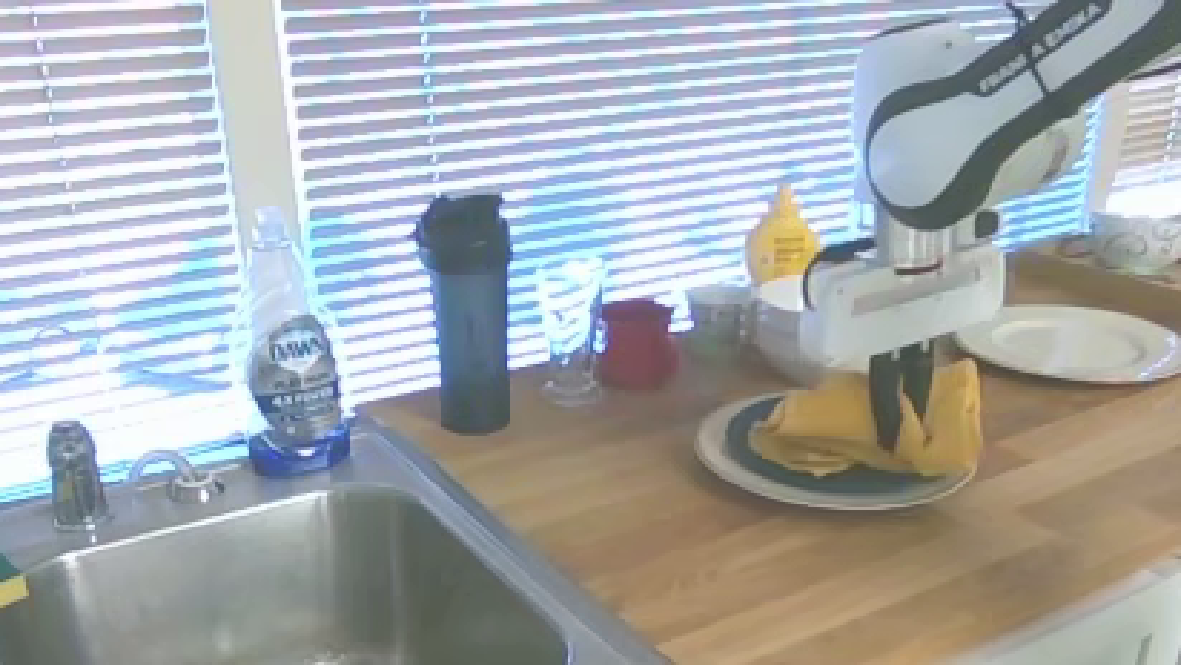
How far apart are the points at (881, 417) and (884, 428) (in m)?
0.011
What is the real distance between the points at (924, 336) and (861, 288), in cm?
9.6
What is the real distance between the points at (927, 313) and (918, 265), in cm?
5.3
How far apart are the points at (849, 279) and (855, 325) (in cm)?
4.0
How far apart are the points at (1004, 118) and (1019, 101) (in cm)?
1.3
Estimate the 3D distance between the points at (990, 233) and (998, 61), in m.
0.250
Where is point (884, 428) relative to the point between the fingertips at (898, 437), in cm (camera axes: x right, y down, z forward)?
-1.5, -0.8, -0.5
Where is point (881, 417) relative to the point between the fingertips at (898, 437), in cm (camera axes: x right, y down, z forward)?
-1.8, -1.8, -0.9
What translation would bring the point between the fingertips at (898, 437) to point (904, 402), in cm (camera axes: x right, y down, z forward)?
-0.3, -2.9, -2.6
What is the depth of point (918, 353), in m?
0.977
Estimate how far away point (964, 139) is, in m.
0.742
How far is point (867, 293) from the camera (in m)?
0.925
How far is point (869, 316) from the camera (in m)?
0.931
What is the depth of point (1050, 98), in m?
0.699
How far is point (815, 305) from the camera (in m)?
0.916
